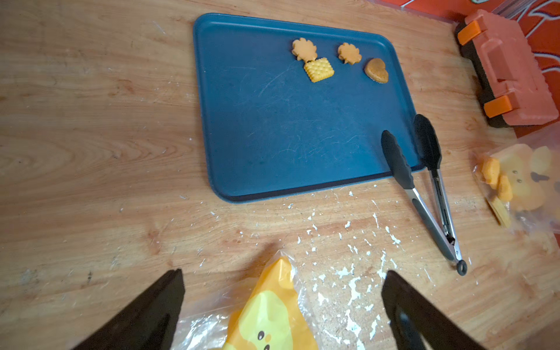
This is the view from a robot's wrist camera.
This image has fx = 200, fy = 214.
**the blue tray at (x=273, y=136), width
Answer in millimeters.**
roughly 272 millimeters

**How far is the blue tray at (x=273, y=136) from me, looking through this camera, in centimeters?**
roughly 28.5 centimeters

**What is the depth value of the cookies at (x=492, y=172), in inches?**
roughly 15.0 inches

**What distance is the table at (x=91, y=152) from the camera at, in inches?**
roughly 8.6 inches

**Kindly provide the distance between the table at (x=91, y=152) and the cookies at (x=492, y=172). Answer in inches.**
roughly 25.3 inches

